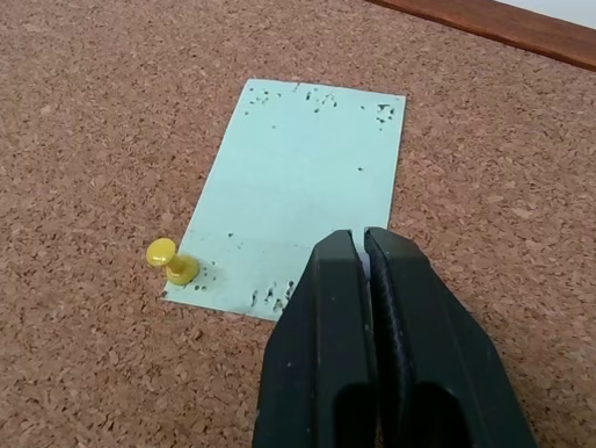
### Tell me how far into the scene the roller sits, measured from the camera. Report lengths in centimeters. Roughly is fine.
I don't see a roller.

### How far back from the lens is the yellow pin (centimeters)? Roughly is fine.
approximately 10 centimeters

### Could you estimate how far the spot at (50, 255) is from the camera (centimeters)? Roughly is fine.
approximately 12 centimeters

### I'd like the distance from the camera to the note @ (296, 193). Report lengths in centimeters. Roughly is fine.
approximately 12 centimeters

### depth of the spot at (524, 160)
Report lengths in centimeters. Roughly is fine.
approximately 13 centimeters

